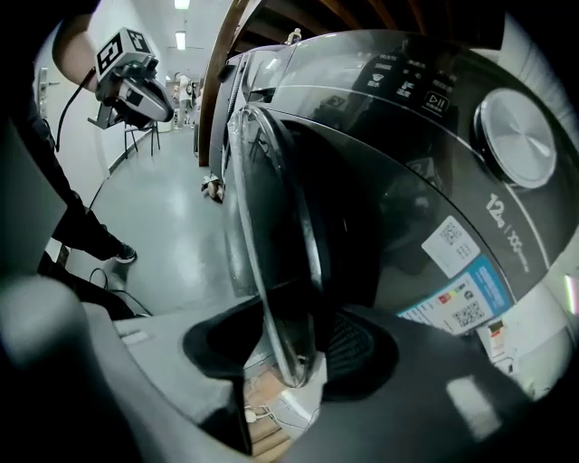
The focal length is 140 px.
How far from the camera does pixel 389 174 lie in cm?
9.0

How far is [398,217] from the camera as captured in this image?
9.2 cm

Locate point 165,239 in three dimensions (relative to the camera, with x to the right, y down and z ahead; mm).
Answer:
(-752, 50, 653)

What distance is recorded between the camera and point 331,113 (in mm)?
109

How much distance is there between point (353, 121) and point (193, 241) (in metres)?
0.916

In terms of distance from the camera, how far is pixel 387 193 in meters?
0.095

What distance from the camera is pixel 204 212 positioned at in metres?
0.901

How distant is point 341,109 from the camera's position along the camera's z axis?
3.93 inches

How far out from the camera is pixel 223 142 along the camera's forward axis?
2.116ft

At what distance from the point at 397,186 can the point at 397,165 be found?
0.053ft

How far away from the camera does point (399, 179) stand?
0.085 meters

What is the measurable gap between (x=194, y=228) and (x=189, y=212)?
167 mm

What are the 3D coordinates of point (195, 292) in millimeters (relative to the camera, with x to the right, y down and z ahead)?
(-462, 303, 561)

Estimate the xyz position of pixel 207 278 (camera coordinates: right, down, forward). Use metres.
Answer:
(-0.431, 0.247, 0.632)

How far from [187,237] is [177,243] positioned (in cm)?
7.3

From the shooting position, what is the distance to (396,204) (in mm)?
91
